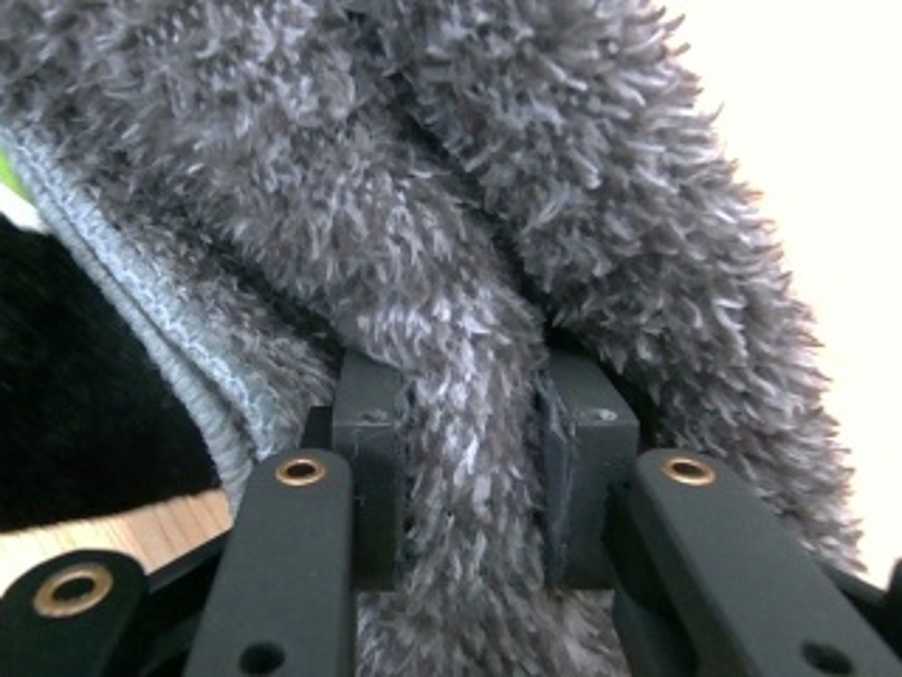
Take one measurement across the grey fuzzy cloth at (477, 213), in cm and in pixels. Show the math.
True size ≈ 8.7 cm
Edge pixels: (195, 416), (680, 68)
Apparent size = √((680 - 195)² + (416 - 68)²) = 597 px
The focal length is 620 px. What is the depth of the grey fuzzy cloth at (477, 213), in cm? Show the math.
Depth = focal length · true size / apparent size = 620 · 8.7 / 597 = 9.0 cm
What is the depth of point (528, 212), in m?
0.086
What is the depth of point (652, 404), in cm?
9.0
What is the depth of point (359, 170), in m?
0.087
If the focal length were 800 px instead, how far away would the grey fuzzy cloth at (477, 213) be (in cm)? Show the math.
Depth = focal length · true size / apparent size = 800 · 8.7 / 597 = 11.7 cm
